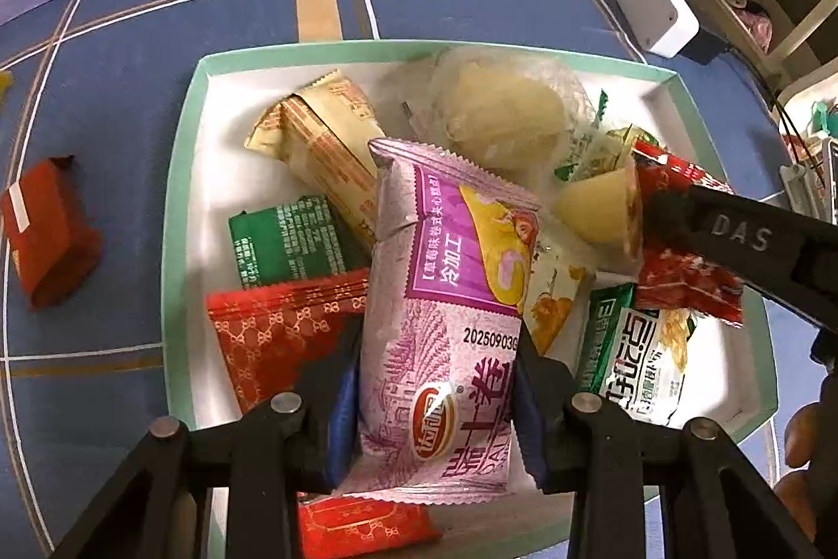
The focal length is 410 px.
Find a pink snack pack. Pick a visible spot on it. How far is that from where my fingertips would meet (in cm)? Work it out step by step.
Where the fingertips would meet: pixel (430, 327), depth: about 13.1 cm
Pink snack pack: pixel (456, 229), depth: about 10.1 cm
Forward = object depth - fingertip depth = 10.1 - 13.1 = -3.0 cm
Right of the fingertips: about 0.7 cm
Down from the fingertips: about -3.3 cm
Straight-line distance = sqrt(forward^2 + right^2 + down^2) = sqrt((-3.0)^2 + 0.7^2 + (-3.3)^2) = 4.5 cm
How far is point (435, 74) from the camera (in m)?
0.176
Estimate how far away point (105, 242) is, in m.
0.152
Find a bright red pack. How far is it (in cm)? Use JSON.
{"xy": [673, 280], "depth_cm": 15.0}
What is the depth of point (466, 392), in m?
0.090
